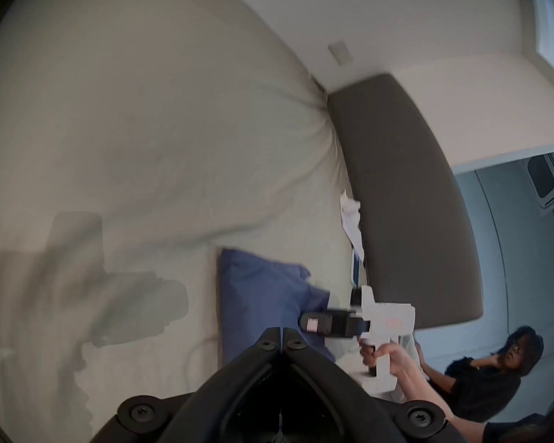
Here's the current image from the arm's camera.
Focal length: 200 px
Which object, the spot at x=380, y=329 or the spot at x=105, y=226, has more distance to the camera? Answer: The spot at x=380, y=329
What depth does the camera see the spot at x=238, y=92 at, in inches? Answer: 14.7 inches
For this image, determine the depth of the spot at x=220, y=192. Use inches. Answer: 10.8 inches
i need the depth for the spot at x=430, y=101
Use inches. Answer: 32.7 inches
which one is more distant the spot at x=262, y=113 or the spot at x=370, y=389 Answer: The spot at x=262, y=113
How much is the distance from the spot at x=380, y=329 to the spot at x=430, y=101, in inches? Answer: 49.9 inches
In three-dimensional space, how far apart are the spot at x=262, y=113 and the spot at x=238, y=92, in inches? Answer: 3.2 inches
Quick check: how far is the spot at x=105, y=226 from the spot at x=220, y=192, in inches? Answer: 6.2 inches
